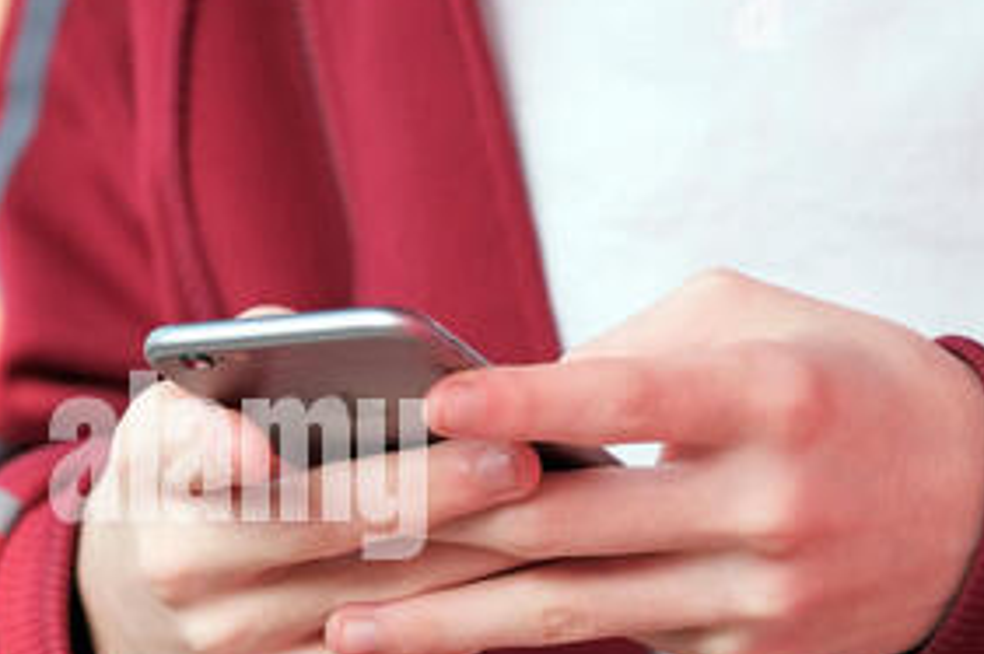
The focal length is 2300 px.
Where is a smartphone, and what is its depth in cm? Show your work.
Pixel: (330, 368)
Edges: (145, 340), (614, 459)
Size in pixels = √((614 - 145)² + (459 - 340)²) = 484 px
True size ≈ 9.5 cm
Depth = focal length × true size / size in pixels = 2300 × 9.5 / 484 = 45.1 cm
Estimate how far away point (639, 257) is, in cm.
61.5
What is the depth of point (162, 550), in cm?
52.7
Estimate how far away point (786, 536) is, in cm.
47.7
